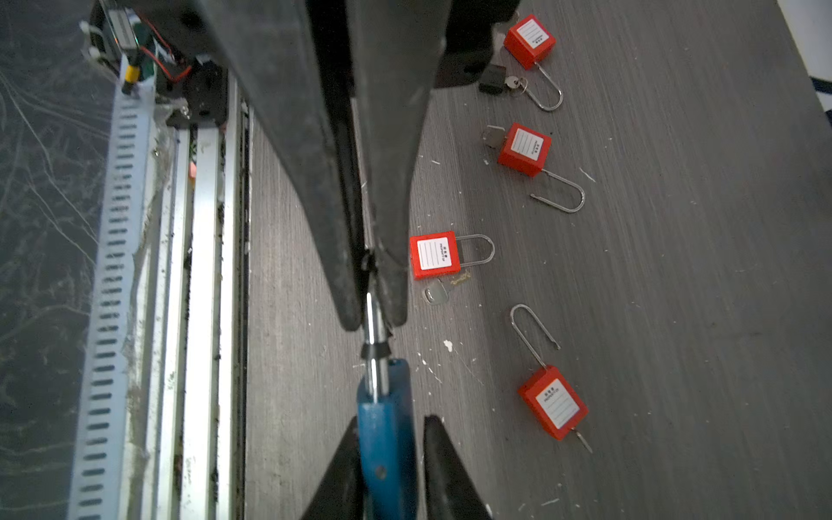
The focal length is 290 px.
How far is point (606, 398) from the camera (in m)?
0.283
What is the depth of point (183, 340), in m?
0.276
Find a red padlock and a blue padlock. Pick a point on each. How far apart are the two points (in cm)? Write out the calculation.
Red padlock: pixel (434, 255), depth ≈ 28.3 cm
Blue padlock: pixel (387, 432), depth ≈ 7.1 cm
Offset across the image ≈ 5.9 cm
Depth offset = 28.3 - 7.1 = 21.2 cm
Straight-line distance = √(offset across the image² + depth offset²) = √(5.9² + 21.2²) = 22.0 cm
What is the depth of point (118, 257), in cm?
28.2
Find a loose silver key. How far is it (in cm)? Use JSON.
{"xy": [434, 295], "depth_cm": 29.3}
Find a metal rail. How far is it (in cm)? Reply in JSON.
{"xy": [211, 270], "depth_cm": 28.8}
